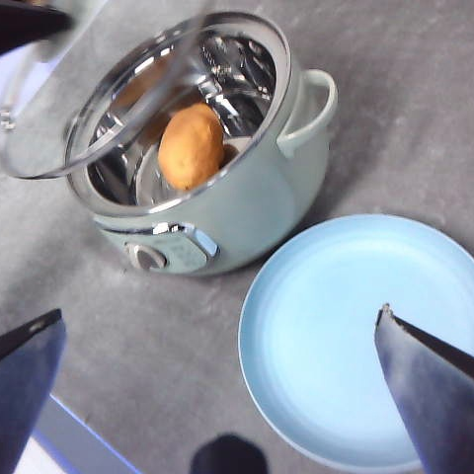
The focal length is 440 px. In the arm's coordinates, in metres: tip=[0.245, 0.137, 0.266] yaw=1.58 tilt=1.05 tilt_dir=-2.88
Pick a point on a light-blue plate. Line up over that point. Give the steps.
Light-blue plate: at (309, 362)
Where the gripper would land: (353, 460)
Error right in the picture ≈ -0.025 m
Error up in the picture ≈ 0.077 m
Picture right, in the arm's axes = (cos(yaw), sin(yaw)) = (cos(1.58), sin(1.58)) = (-0.009, 1.000)
Picture up, in the arm's axes = (-sin(yaw), cos(yaw)) = (-1.000, -0.009)
Move = error right * picture right + error up * picture up = -0.025 * (-0.009, 1.000) + 0.077 * (-1.000, -0.009) = (-0.077, -0.026) m
New position = tip + move = (0.245, 0.137) + (-0.077, -0.026) = (0.168, 0.111) m
Distance to move = sqrt((-0.077)^2 + (-0.026)^2) = 0.081 m
Already lined up (within 0.02 m)? 0.081 >= 0.02, so no
